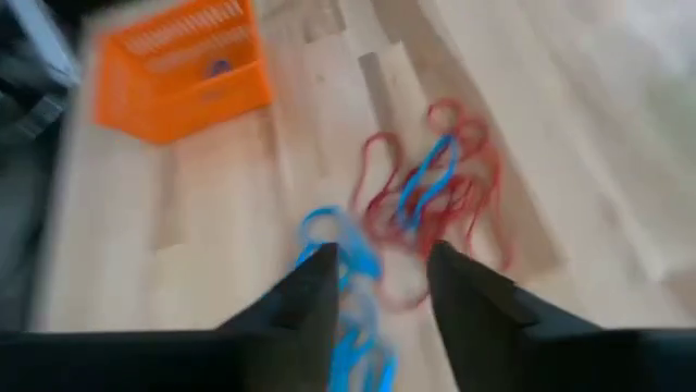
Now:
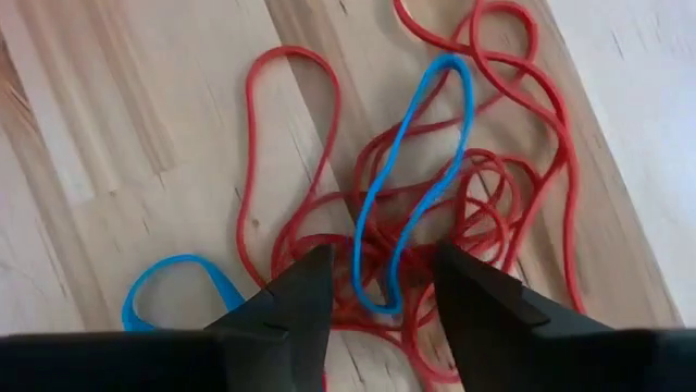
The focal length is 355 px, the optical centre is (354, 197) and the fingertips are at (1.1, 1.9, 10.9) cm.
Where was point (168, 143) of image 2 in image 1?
[328, 166]
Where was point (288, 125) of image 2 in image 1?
[380, 163]
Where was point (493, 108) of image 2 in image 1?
[467, 160]
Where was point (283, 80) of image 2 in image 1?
[380, 145]
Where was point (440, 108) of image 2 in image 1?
[445, 158]
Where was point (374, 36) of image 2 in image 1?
[418, 129]
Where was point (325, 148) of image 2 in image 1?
[393, 172]
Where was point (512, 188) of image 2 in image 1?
[475, 192]
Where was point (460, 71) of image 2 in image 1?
[454, 144]
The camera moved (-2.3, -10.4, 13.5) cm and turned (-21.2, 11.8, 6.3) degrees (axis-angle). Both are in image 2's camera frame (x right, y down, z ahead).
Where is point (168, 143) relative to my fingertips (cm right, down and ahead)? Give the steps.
Same point in image 1: (328, 166)
Lens distortion: small
Without the rotation = (328, 166) rotated by (21.2, -11.8, -6.3) degrees = (232, 26)
Shift in y = 26 − 143 = -117 px
Pixels from centre = 26 − 197 = -171 px
Depth = (focal length × move down − pixels from centre × move ahead) ÷ shift = (355 × (-10.4) − (-171) × 13.5) ÷ (-117) = (-3692 − (-2308.5)) ÷ (-117) = -1383.5 ÷ (-117) = 11.8 cm
Right of the camera = (x − centre x) × depth ÷ focal length = (168 − 354) × 11.8 ÷ 355 = -6.2 cm
Down from the camera = (y − centre y) × depth ÷ focal length = (143 − 197) × 11.8 ÷ 355 = -1.8 cm
From the fingertips = (right, down, depth) − fingertips = (-6.2, -1.8, 11.8) − (1.1, 1.9, 10.9) = (-7.3, -3.7, 0.9) cm
Would the fingertips close on that exact spot? no
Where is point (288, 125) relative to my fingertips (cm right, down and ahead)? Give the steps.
Same point in image 1: (380, 163)
Lens distortion: small
Without the rotation = (380, 163) rotated by (21.2, -11.8, -6.3) degrees = (292, 19)
Shift in y = 19 − 125 = -106 px
Pixels from centre = 19 − 197 = -178 px
Depth = (focal length × move down − pixels from centre × move ahead) ÷ shift = (355 × (-10.4) − (-178) × 13.5) ÷ (-106) = (-3692 − (-2403)) ÷ (-106) = -1289 ÷ (-106) = 12.2 cm
Right of the camera = (x − centre x) × depth ÷ focal length = (288 − 354) × 12.2 ÷ 355 = -2.3 cm
Down from the camera = (y − centre y) × depth ÷ focal length = (125 − 197) × 12.2 ÷ 355 = -2.5 cm
From the fingertips = (right, down, depth) − fingertips = (-2.3, -2.5, 12.2) − (1.1, 1.9, 10.9) = (-3.4, -4.4, 1.3) cm
Would the fingertips close on that exact spot? no
